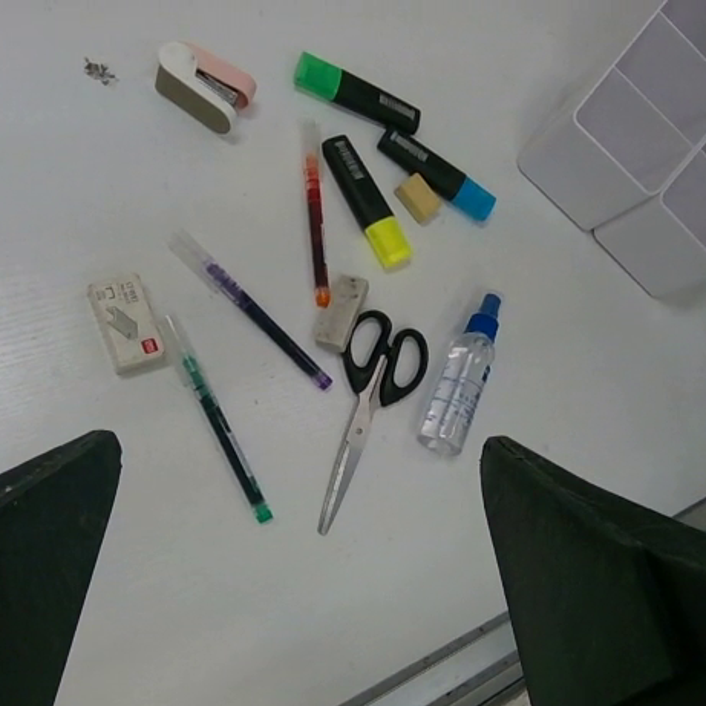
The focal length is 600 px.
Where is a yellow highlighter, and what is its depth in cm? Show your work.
Pixel: (374, 215)
Edge pixels: (331, 139), (401, 265)
Apparent size = √((401 - 331)² + (265 - 139)²) = 144 px
Physical size ≈ 10.6 cm
Depth = focal length · physical size / apparent size = 600 · 10.6 / 144 = 44.2 cm
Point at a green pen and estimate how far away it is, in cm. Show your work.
Pixel: (173, 336)
Edge pixels: (164, 318), (266, 523)
Apparent size = √((266 - 164)² + (523 - 318)²) = 229 px
Physical size ≈ 14.1 cm
Depth = focal length · physical size / apparent size = 600 · 14.1 / 229 = 36.9 cm
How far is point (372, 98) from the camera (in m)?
0.457
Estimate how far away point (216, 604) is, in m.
0.350
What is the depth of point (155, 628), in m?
0.336
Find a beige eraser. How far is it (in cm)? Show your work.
Pixel: (418, 198)
Edge pixels: (404, 181), (432, 215)
Apparent size = √((432 - 404)² + (215 - 181)²) = 44 px
Physical size ≈ 3.4 cm
Depth = focal length · physical size / apparent size = 600 · 3.4 / 44 = 46.4 cm
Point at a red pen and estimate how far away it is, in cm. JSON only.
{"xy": [310, 129], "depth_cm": 44.7}
